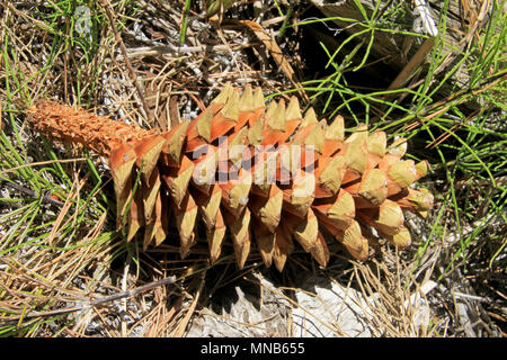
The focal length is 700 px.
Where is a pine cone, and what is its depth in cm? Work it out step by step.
Location: (251, 177)
Opposite edges: (32, 123), (430, 204)
Span in pixels = √((430 − 32)² + (204 − 123)²) = 406 px
Physical span ≈ 27.5 cm
Depth = focal length × physical span / span in pixels = 700 × 27.5 / 406 = 47.4 cm
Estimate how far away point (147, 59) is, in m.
0.56
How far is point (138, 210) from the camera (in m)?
0.47
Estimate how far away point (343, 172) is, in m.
0.47
